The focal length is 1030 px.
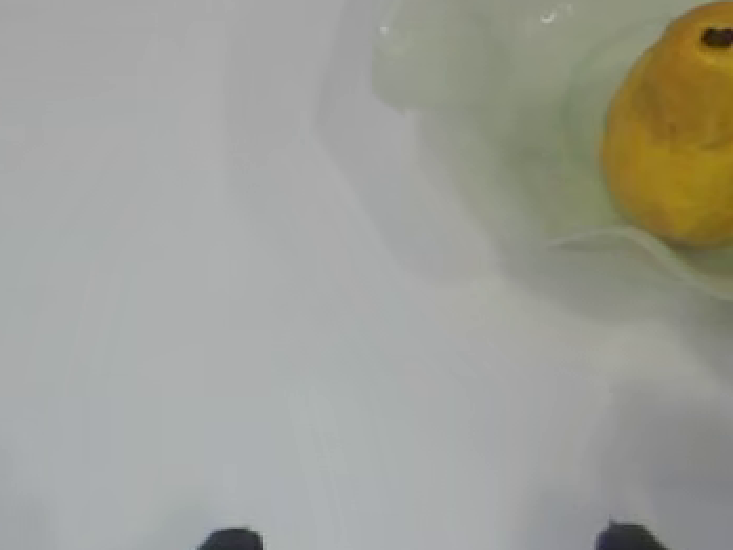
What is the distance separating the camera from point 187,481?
328 mm

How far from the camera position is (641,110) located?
0.312 metres

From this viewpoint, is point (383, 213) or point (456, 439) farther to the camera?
point (383, 213)

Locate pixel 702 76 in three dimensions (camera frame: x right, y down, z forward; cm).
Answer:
(9.2, -5.4, 28.5)

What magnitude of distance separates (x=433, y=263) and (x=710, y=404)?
104 mm

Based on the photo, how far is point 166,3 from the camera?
0.449 m

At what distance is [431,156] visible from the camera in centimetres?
38.5

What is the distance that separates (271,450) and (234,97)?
0.505 ft

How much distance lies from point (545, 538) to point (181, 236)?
0.171m

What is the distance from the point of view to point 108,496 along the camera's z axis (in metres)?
0.329

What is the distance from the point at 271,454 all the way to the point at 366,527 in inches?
1.58

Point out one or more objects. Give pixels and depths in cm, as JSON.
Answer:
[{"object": "yellow pear", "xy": [721, 120], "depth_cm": 29.4}, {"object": "pale green plate", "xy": [509, 28], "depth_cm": 39.2}]

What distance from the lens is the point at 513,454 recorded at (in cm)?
31.7

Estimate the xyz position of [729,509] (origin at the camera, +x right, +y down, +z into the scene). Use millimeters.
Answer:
(107, 69, 298)

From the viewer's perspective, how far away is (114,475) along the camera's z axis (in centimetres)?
33.3

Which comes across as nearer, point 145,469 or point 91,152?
point 145,469

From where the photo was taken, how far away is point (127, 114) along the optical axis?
0.418 m

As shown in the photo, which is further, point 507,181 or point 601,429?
point 507,181
